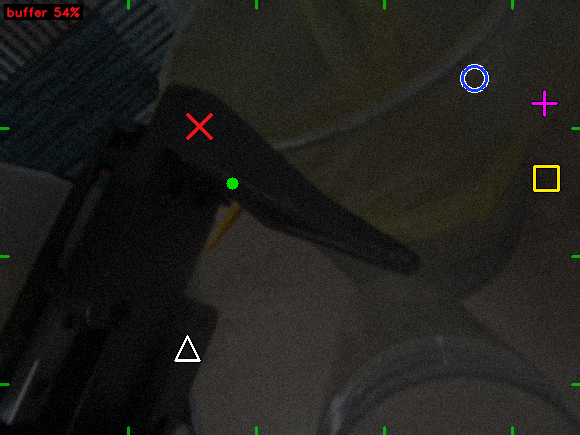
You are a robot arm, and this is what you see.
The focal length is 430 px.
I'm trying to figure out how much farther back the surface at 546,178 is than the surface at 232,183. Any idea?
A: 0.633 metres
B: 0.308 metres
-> B
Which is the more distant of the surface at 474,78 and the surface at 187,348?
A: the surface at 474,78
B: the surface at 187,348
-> A
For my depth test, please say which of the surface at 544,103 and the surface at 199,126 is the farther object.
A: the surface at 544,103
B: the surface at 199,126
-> A
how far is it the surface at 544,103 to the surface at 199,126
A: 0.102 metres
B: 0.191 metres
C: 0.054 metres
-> B
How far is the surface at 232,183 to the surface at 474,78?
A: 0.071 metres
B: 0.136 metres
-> B
